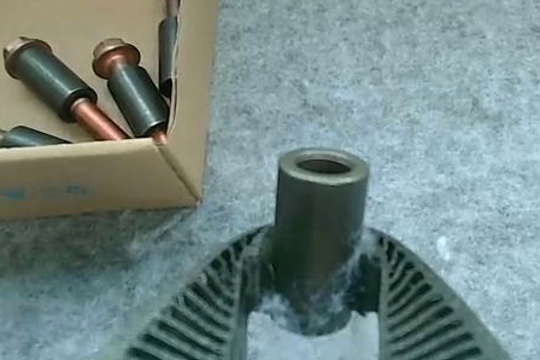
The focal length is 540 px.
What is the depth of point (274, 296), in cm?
11.2
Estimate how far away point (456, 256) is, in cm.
20.5
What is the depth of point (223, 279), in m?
0.10
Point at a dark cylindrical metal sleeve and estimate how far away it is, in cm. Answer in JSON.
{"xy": [144, 109], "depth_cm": 22.2}
